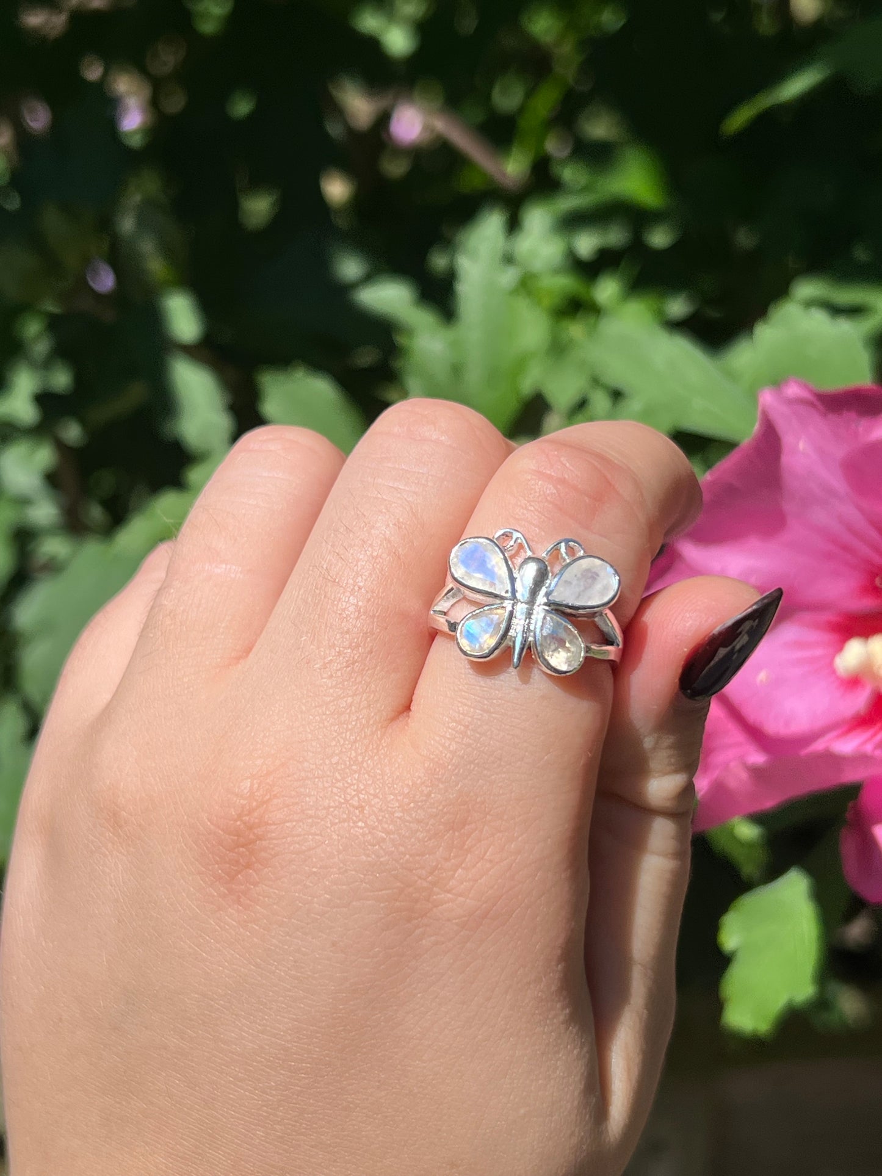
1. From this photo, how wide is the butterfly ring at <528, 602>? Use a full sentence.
From the image, the width of the butterfly ring at <528, 602> is estimated at 1.9 centimetres.
